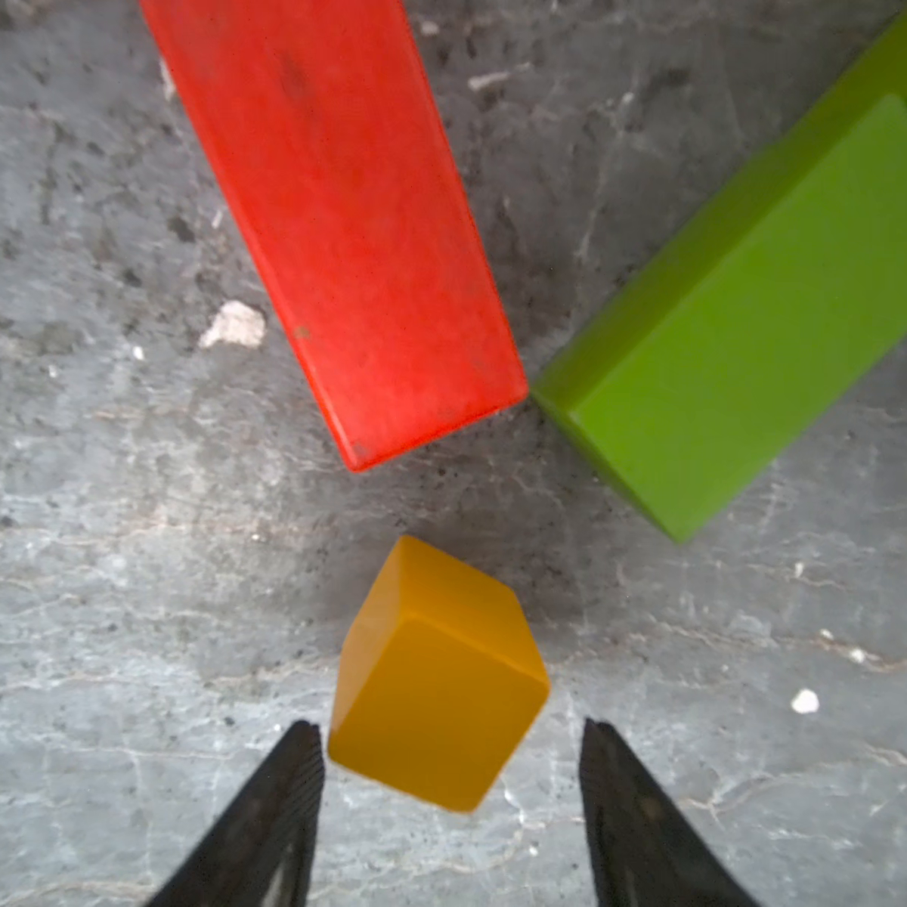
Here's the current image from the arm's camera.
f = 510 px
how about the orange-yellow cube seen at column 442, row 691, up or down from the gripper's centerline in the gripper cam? Up.
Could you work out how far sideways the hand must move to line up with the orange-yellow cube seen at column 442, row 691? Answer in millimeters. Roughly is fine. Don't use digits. Four millimetres left.
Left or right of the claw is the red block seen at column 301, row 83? Left.
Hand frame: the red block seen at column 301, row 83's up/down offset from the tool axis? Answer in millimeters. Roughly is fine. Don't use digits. Ninety-eight millimetres up.
